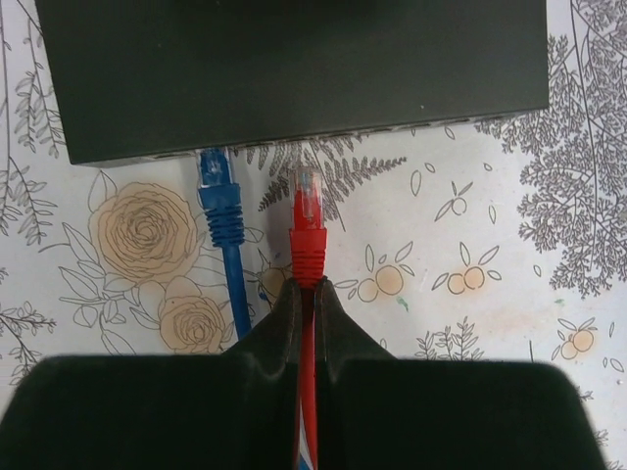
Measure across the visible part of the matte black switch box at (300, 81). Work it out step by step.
Real size ≈ 15.8 cm
Opposite edges: (53, 81), (547, 81)
Apparent size = 547 - 53 = 494 px
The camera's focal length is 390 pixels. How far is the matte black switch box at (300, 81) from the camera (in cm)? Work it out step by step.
Depth = focal length · real size / apparent size = 390 · 15.8 / 494 = 12.5 cm
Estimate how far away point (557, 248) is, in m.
0.164
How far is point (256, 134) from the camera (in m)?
0.123
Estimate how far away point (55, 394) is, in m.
0.032
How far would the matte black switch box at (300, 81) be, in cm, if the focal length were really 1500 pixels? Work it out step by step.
Depth = focal length · real size / apparent size = 1500 · 15.8 / 494 = 48.0 cm
